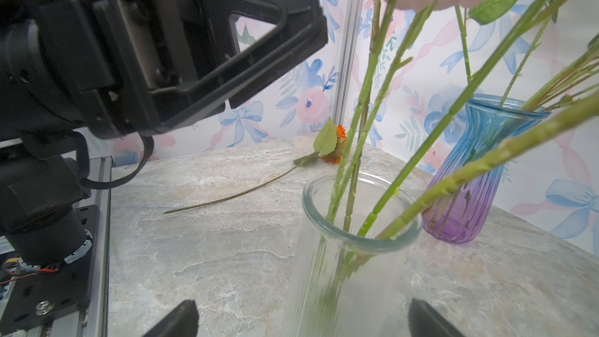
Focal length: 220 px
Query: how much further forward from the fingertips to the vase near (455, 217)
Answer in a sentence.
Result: Along the tool axis, the vase near (455, 217) sits beyond the tool tip by 254 mm.
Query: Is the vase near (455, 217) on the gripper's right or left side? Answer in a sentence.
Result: With the gripper as reference, the vase near (455, 217) sits to the right.
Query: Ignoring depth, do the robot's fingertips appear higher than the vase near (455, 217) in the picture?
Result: No.
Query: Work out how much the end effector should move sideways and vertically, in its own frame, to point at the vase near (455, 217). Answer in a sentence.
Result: Aligning the claw with the vase near (455, 217) in the gripper frame takes 263 mm right and 132 mm down.
